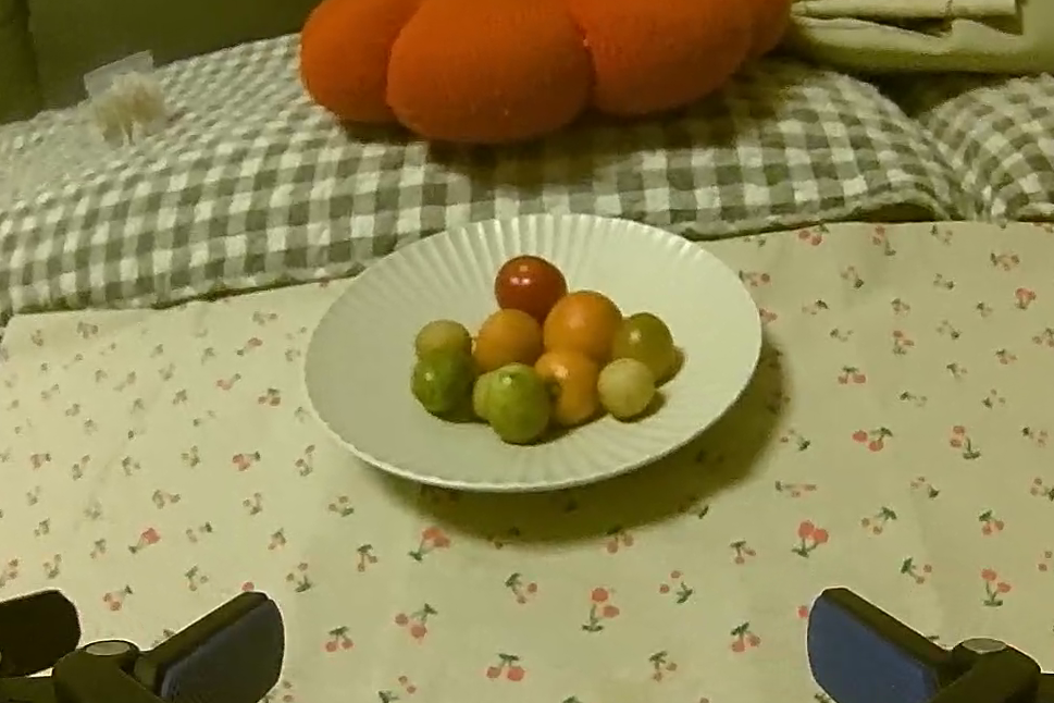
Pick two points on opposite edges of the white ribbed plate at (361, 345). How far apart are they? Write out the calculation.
Real size ~ 21.2 cm
Edges: (308, 353), (758, 353)
Size in the image = 758 - 308 = 450 px
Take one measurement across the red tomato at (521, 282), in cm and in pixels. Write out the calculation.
Real size ~ 3.5 cm
Edges: (497, 274), (562, 297)
Size in the image = sqrt((562 - 497)**2 + (297 - 274)**2) = 69 px
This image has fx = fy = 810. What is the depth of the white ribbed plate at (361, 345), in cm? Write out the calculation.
Depth = focal length * real size / size in the image = 810 * 21.2 / 450 = 38.2 cm
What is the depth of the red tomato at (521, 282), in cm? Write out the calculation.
Depth = focal length * real size / size in the image = 810 * 3.5 / 69 = 41.1 cm
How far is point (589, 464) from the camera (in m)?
0.326
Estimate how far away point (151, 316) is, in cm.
53.1
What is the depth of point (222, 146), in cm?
57.2
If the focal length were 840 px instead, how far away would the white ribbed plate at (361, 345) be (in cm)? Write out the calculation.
Depth = focal length * real size / size in the image = 840 * 21.2 / 450 = 39.6 cm
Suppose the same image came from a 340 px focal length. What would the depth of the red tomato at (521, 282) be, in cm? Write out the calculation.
Depth = focal length * real size / size in the image = 340 * 3.5 / 69 = 17.2 cm
